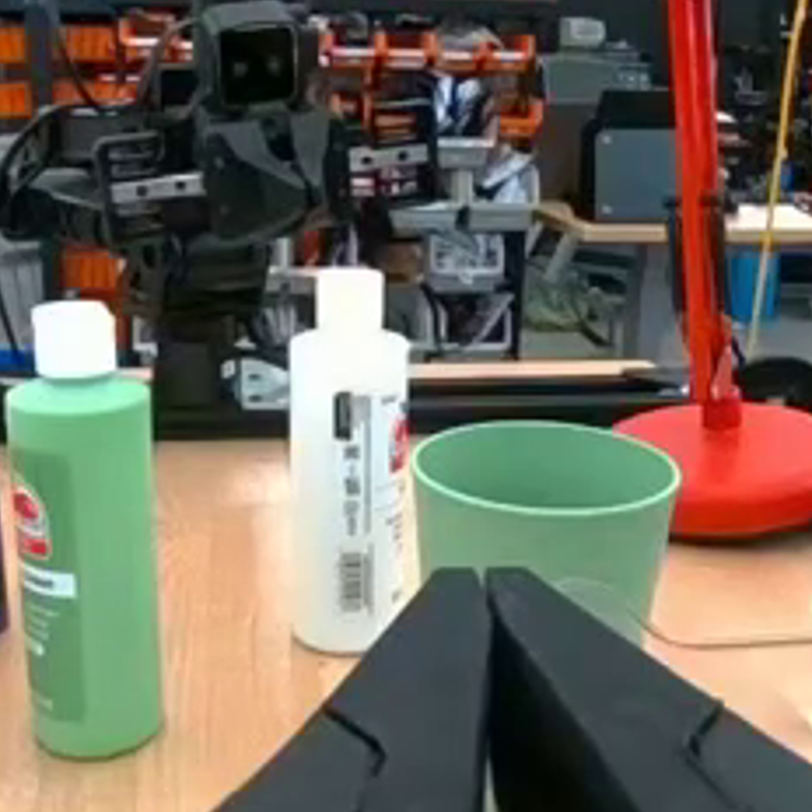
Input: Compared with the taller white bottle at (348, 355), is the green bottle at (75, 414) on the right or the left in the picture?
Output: Left
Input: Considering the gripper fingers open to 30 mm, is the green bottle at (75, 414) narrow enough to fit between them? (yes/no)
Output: No
